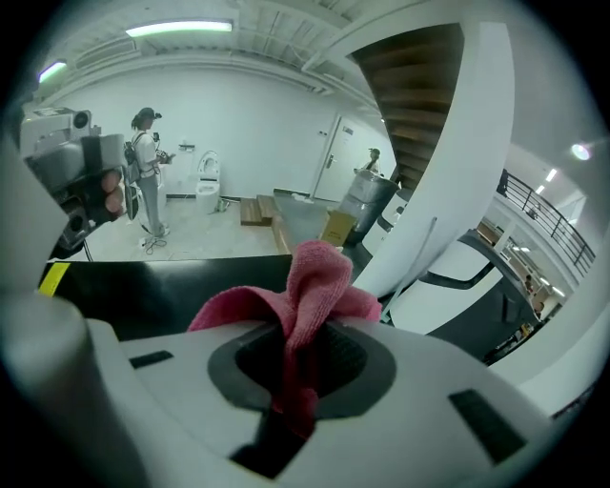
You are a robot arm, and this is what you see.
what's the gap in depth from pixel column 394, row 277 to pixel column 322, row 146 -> 1.91 m behind.
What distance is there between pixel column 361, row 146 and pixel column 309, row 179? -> Around 1.62 m.
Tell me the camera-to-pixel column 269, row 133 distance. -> The depth is 2.38 m.
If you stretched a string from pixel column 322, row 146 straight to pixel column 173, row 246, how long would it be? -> Somewhere around 3.34 m.
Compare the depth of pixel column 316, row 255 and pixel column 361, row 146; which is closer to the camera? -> Pixel column 316, row 255 is closer to the camera.
